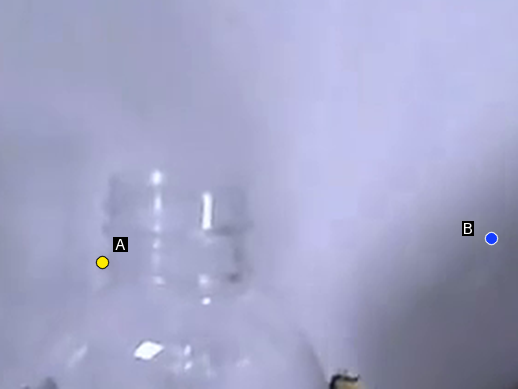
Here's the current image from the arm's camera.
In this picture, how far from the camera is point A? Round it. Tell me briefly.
It's 13 centimeters away.
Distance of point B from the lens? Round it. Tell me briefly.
Depth: 15 centimeters.
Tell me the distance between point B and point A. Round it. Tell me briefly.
Around 7 centimeters, point to point.
